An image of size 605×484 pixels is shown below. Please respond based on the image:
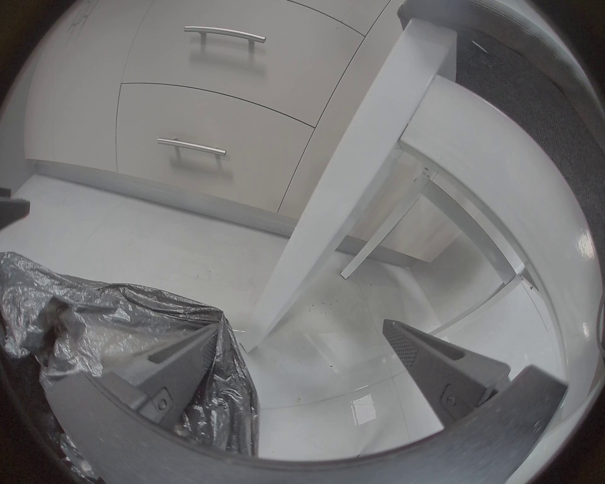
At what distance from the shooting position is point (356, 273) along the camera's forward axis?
1.884 feet

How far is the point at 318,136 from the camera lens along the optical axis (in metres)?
0.301

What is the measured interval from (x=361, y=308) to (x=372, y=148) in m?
0.487

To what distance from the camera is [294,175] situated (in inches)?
14.00

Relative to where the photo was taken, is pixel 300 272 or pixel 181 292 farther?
pixel 181 292

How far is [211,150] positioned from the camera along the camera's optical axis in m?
0.269

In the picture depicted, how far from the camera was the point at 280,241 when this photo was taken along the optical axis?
527 mm

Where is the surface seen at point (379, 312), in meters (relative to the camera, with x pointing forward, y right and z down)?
(0.478, 0.251, 0.231)

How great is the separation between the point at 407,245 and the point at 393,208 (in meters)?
0.219

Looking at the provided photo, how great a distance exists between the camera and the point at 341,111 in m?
0.267

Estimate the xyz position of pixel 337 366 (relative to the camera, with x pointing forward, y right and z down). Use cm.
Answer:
(30.0, 7.5, 27.4)

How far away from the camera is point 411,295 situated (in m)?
0.639

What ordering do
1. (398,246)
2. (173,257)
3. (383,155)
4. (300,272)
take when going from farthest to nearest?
1. (398,246)
2. (173,257)
3. (300,272)
4. (383,155)

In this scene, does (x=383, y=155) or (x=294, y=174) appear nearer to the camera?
(x=383, y=155)

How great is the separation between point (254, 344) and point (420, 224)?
0.617 m

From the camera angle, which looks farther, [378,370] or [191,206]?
[191,206]

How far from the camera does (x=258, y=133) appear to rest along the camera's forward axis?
0.928ft

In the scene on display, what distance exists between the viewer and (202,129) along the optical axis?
25.4 centimetres

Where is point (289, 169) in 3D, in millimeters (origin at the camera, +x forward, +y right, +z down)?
(345, -30, -163)

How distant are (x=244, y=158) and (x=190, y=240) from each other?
24.7cm

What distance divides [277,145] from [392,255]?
2.237ft

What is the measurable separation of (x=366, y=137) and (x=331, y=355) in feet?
1.295

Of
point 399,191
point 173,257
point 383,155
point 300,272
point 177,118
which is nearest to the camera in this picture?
point 383,155
